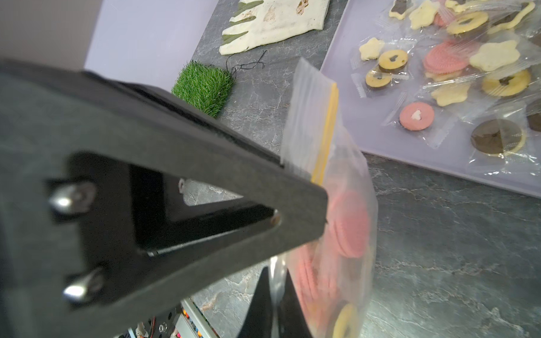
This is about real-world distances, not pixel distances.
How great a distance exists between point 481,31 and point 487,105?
69 mm

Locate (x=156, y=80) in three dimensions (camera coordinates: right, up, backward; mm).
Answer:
(-310, 226, -544)

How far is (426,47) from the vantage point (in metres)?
0.236

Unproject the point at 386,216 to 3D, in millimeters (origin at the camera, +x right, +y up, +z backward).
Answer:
(126, -48, -216)

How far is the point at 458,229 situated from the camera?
0.606ft

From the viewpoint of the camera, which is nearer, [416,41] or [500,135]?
[500,135]

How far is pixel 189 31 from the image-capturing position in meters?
0.558

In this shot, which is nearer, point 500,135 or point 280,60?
point 500,135

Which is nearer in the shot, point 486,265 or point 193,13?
point 486,265

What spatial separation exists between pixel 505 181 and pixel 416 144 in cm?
7.2

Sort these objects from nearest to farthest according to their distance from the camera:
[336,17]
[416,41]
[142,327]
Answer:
[416,41] < [336,17] < [142,327]

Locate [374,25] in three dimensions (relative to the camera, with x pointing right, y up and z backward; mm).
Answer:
(147, 189, -279)

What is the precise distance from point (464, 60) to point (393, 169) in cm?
11.6

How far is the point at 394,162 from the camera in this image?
22.6 centimetres

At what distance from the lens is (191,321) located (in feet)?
1.049

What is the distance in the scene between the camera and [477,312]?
16.6 cm

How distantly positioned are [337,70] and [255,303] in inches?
11.74

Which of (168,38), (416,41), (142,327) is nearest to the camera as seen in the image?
(416,41)

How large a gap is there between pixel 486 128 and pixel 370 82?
0.401 ft

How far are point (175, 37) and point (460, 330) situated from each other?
72.7cm

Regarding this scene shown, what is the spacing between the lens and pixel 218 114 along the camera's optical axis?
0.416 metres

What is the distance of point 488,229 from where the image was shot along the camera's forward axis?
0.174 metres

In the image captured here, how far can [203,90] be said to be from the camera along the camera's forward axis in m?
0.407
